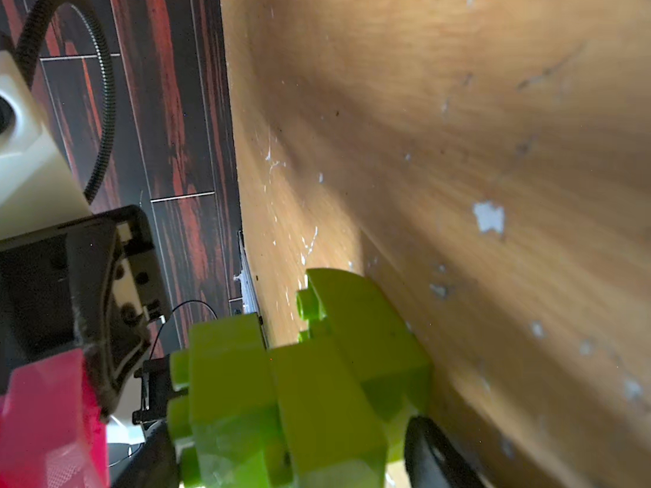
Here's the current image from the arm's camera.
(1) Say the move that gets the fingers lined up with the lime green lego brick at pixel x=331, y=425. (Unit: mm) Just the number. Positive means right and up.
Solution: (+9, +19)
(2) From this vantage point, how far off is the lime green lego brick at pixel x=331, y=425? (Unit: mm) Just the number.
Solution: 78
